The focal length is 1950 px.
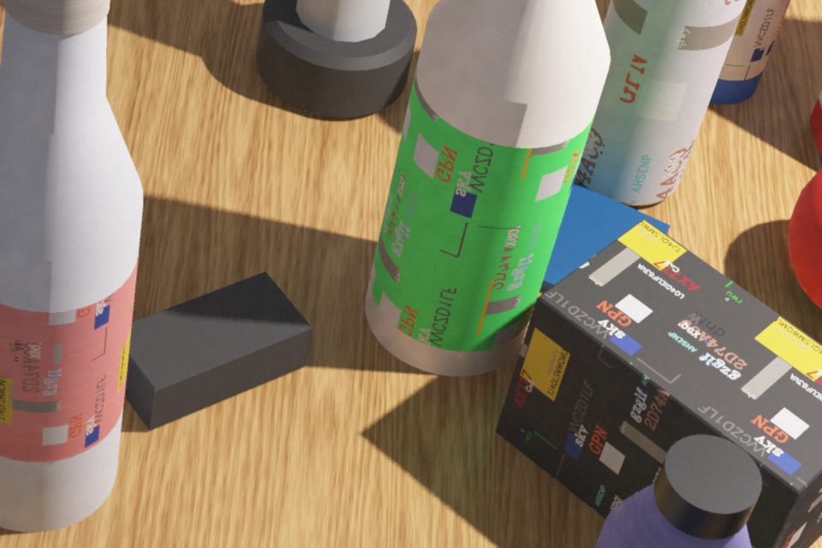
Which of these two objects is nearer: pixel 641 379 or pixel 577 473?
pixel 641 379

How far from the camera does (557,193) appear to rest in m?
0.72

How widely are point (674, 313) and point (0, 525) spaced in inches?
9.94

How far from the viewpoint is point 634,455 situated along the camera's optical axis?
70.7cm

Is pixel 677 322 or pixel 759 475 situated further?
pixel 677 322

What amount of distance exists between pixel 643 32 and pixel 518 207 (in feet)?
0.41

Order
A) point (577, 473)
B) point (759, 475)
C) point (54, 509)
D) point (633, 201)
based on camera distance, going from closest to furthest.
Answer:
1. point (759, 475)
2. point (54, 509)
3. point (577, 473)
4. point (633, 201)

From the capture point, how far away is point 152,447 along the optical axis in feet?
2.38

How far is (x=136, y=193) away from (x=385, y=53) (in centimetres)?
26.4

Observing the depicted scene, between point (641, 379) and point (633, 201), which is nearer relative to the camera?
point (641, 379)

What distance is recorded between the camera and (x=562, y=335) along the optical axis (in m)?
0.70

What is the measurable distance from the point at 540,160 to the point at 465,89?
0.04m

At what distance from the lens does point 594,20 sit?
0.68 metres

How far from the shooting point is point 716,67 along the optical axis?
2.667 feet

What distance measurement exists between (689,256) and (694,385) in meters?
0.07

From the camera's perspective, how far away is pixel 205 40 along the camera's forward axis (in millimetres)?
893

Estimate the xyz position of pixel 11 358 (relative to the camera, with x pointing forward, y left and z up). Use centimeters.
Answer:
(62.4, 12.8, -2.7)

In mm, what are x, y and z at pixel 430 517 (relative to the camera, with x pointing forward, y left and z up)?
(724, -7, -90)

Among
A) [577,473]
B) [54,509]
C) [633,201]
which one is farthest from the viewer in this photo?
[633,201]

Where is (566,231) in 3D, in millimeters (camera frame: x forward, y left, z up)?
(835, -67, 18)

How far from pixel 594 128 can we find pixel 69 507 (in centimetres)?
29.1

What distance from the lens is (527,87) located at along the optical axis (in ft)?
2.20

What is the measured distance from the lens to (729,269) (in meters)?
0.84
